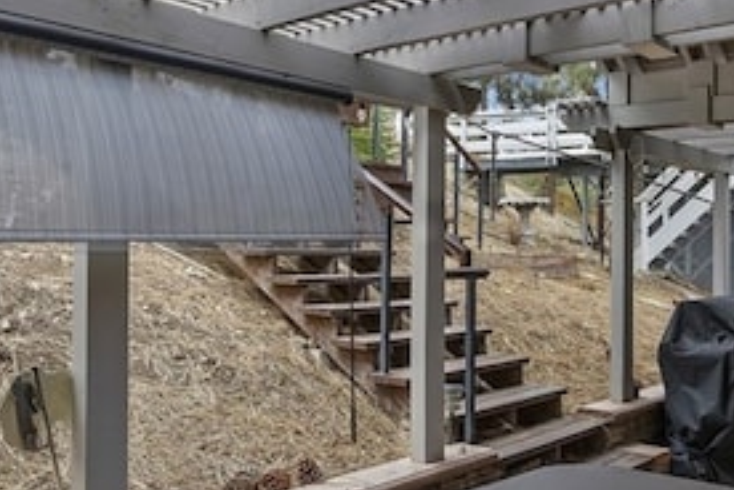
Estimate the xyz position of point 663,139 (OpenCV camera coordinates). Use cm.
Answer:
(234, -82, 658)

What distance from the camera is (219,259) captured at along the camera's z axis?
6.45 metres

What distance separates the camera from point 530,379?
6.38 metres

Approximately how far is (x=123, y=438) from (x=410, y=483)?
4.81 feet

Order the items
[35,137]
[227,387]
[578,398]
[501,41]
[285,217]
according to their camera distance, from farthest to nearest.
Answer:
[578,398], [227,387], [501,41], [285,217], [35,137]

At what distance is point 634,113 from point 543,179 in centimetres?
850

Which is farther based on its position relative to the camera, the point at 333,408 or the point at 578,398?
the point at 578,398

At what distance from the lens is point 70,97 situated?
2962mm

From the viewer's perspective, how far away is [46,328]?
4.67 meters

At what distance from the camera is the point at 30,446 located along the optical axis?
3.21m

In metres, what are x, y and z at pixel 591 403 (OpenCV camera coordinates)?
(1.60, 1.12, 5.99)

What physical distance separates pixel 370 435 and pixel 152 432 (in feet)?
4.07

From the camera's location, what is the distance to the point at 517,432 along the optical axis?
5199 mm

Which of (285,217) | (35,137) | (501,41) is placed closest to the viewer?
(35,137)

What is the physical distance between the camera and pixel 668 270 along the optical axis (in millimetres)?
12278

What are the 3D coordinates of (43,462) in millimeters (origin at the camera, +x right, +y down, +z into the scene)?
(-1390, 942, 3891)

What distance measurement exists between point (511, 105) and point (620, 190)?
7446 millimetres

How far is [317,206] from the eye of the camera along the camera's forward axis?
11.7 ft

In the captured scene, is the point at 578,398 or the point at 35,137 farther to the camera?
the point at 578,398

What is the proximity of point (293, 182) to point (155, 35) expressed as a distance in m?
0.76

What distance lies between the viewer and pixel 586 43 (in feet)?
12.9

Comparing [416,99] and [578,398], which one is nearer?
[416,99]

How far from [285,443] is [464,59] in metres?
2.18
